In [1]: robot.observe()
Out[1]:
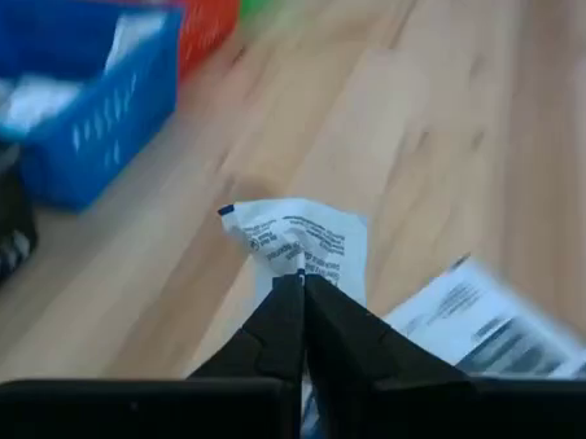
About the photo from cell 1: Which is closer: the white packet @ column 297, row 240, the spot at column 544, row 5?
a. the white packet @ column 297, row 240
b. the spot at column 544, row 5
a
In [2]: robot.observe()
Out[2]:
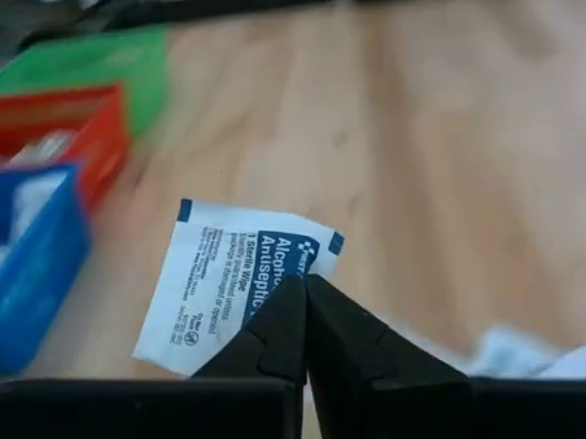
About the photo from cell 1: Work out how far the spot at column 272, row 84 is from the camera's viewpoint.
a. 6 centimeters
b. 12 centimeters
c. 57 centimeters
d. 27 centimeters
d
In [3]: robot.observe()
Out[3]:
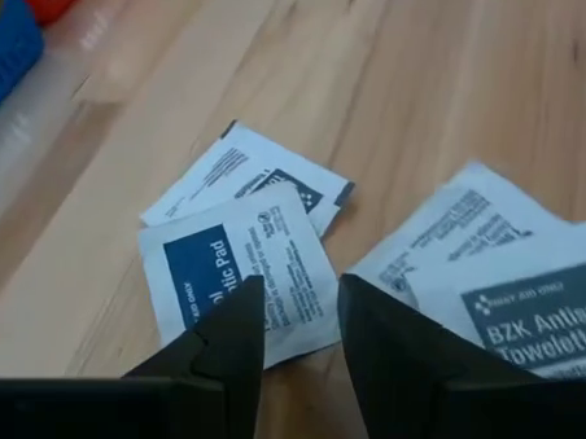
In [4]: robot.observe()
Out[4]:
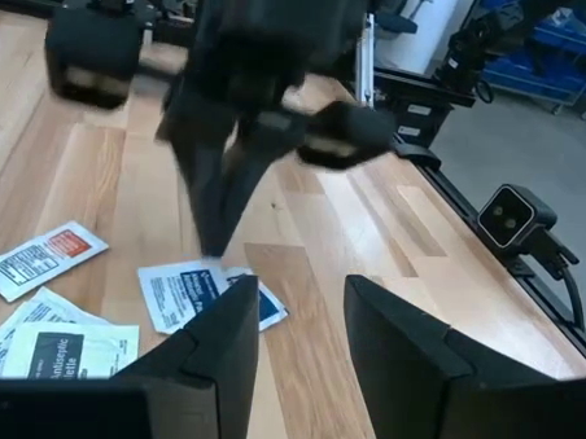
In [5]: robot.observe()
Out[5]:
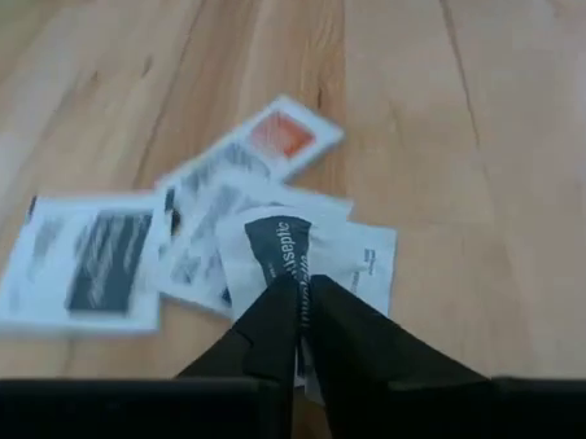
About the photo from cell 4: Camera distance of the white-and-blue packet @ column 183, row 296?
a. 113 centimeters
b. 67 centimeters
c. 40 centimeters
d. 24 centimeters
d
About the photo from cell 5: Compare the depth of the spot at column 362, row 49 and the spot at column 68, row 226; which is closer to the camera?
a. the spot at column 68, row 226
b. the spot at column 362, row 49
a
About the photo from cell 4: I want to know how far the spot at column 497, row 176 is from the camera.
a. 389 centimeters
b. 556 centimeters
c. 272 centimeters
c
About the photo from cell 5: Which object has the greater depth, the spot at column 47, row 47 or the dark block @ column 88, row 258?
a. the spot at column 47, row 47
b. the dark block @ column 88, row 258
a
